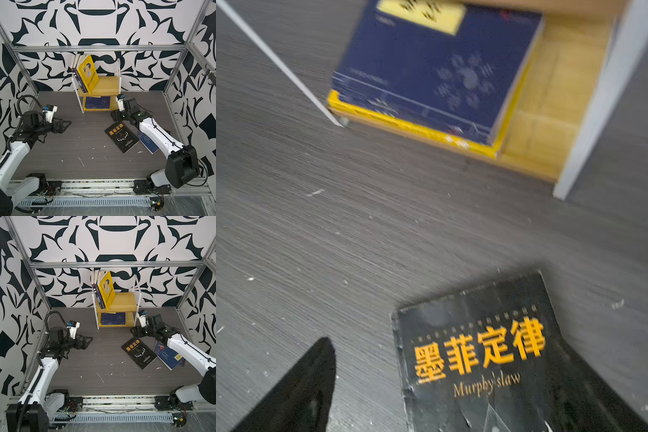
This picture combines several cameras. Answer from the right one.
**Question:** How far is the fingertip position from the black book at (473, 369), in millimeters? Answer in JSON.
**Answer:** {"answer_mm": 181}

